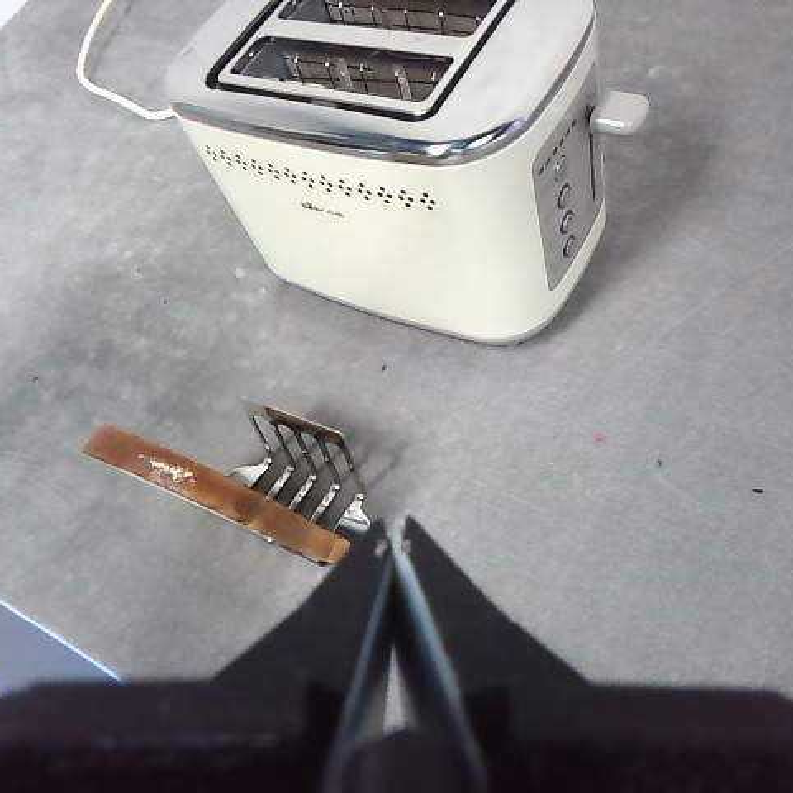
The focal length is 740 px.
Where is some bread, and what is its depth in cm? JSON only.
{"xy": [208, 489], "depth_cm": 36.4}
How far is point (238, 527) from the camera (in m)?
0.495
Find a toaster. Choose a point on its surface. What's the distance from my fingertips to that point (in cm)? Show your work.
Where the fingertips would meet: pixel (400, 572), depth ≈ 12.3 cm
Toaster: pixel (398, 213), depth ≈ 41.5 cm
Forward = object depth − fingertip depth = 41.5 − 12.3 = 29.2 cm
Right of the fingertips ≈ 0.1 cm
Down from the fingertips ≈ -13.0 cm
Distance = √(forward² + right² + down²) = √(29.2² + 0.1² + (-13.0)²) = 32.0 cm
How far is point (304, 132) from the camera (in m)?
0.400
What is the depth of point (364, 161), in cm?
39.1
